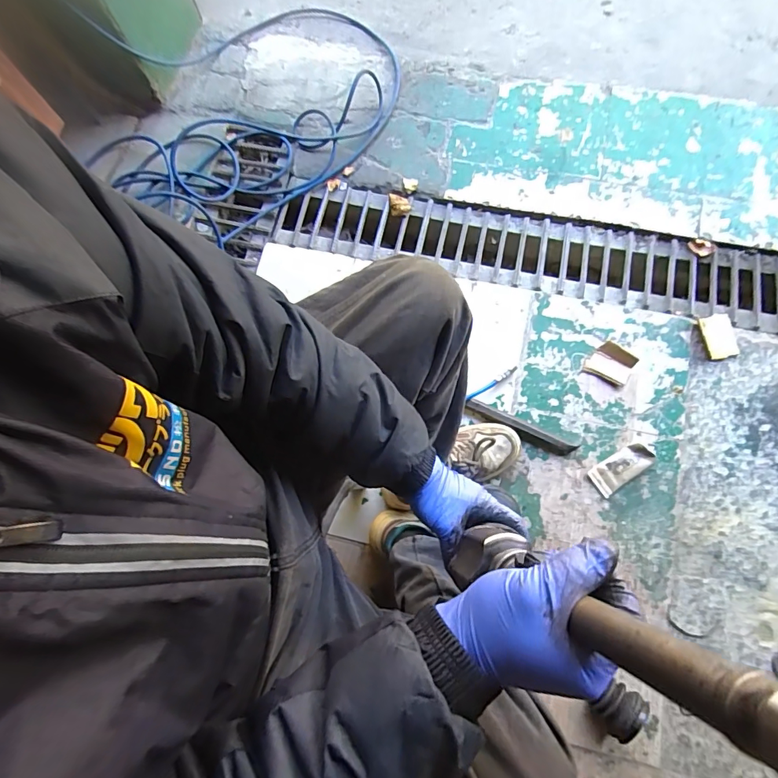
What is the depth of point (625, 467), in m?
0.874
